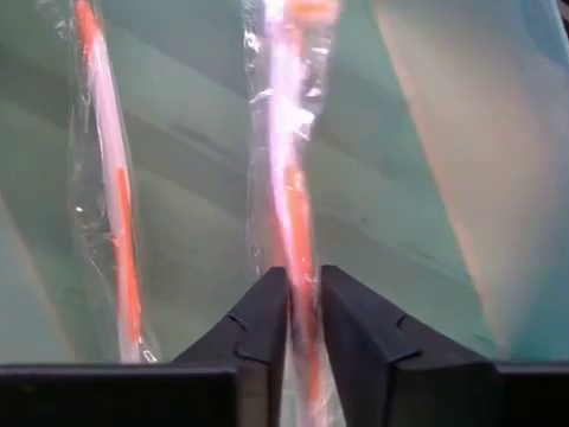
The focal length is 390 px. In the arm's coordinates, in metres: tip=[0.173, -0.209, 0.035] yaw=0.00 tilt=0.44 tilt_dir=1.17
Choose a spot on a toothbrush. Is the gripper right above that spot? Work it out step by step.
Toothbrush: pixel (113, 140)
Going straight down, the gripper lands at: (309, 278)
Gap right in the image ≈ -0.062 m
Gap up in the image ≈ 0.047 m
Image right, in the arm's axes = (cos(yaw), sin(yaw)) = (cos(0.00), sin(0.00)) = (1.000, 0.000)
Image up, in the arm's axes = (-sin(yaw), cos(yaw)) = (0.000, 1.000)
Move = gap right × image right + gap up × image up = -0.062 × (1.000, 0.000) + 0.047 × (0.000, 1.000) = (-0.062, 0.047) m
Target = tip + move = (0.173, -0.209) + (-0.062, 0.047) = (0.111, -0.162) m
Length of the move = √((-0.062)² + 0.047²) = 0.078 m
Lined up (within 0.02 m)? 0.078 ≥ 0.02, so no
